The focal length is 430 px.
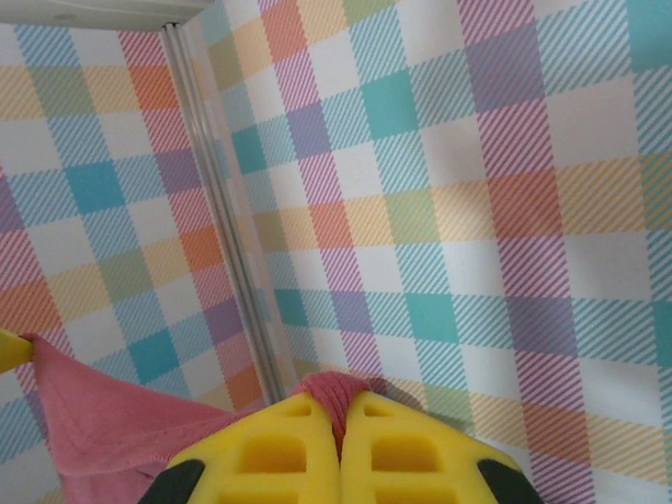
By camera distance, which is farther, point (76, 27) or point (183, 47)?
point (183, 47)

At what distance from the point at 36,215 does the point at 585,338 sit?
869mm

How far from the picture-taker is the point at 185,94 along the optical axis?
3.002ft

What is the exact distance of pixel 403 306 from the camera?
29.84 inches

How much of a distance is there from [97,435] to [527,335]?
57.8 cm

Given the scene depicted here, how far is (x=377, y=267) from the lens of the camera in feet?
2.521

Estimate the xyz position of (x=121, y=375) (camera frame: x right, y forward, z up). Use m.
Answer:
(-0.408, 0.810, -0.234)

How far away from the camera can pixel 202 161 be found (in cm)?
94.8

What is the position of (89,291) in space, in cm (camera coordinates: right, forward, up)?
(-44.7, 77.1, -7.2)

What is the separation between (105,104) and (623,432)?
100.2 cm

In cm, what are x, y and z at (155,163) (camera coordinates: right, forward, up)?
(-37.0, 87.5, 18.1)

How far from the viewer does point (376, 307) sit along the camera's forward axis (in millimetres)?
799

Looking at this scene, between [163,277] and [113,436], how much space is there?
28.26 inches

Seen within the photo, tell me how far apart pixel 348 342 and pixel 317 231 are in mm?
234

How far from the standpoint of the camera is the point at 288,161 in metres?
0.830

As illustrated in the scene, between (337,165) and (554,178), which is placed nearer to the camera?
(554,178)

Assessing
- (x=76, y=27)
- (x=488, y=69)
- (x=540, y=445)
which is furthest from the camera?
(x=76, y=27)

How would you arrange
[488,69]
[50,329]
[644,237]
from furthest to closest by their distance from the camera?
[50,329] → [488,69] → [644,237]

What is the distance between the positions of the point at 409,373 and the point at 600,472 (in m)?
0.317

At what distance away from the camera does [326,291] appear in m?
0.872

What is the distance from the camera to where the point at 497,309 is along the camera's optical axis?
25.48 inches

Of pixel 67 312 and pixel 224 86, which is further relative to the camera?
pixel 224 86

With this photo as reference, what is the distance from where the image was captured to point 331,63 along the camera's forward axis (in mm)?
700
